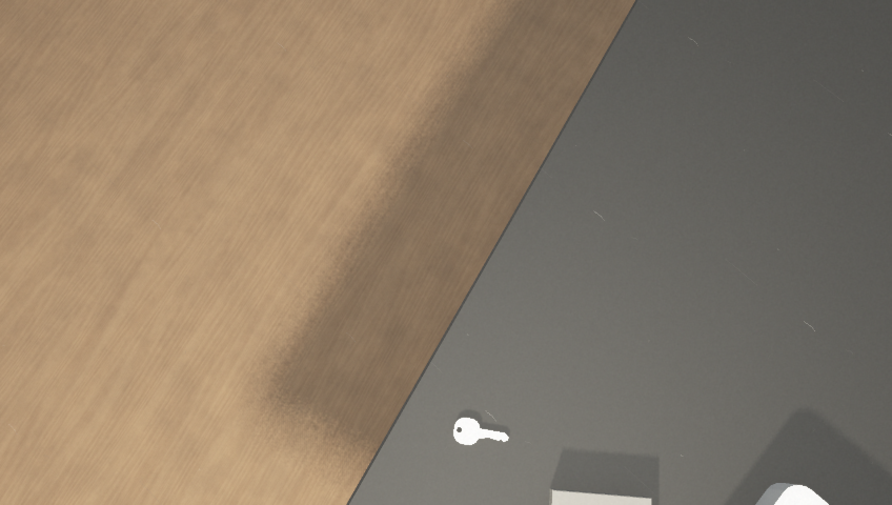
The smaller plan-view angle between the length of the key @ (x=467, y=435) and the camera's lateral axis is 10 deg.
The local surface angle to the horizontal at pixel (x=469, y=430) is 0 deg.
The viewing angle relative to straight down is 15 deg.
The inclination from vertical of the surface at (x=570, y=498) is 89 deg.
